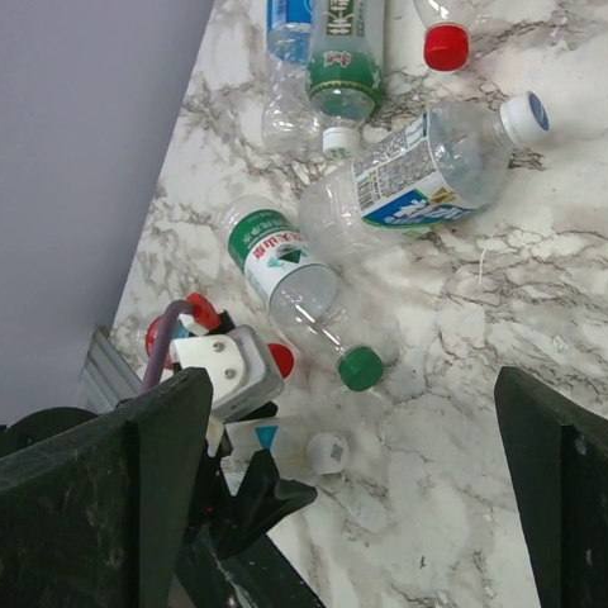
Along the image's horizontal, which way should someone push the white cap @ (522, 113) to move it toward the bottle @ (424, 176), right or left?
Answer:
left
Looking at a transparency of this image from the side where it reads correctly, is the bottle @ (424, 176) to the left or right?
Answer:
right
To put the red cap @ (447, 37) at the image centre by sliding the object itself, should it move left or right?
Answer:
left
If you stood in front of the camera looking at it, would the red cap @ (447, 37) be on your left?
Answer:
yes
